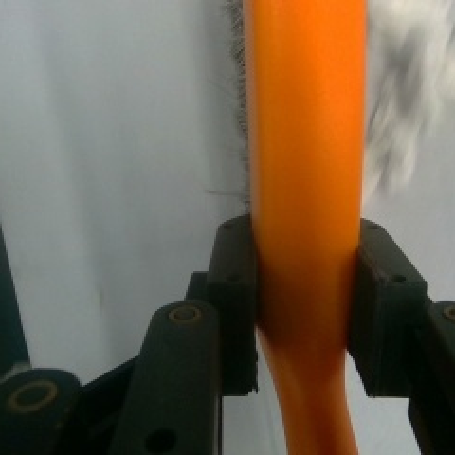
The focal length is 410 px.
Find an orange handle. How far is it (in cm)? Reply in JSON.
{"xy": [304, 33], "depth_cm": 7.5}
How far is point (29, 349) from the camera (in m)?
0.193
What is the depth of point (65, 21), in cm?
17.8
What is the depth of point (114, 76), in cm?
17.8
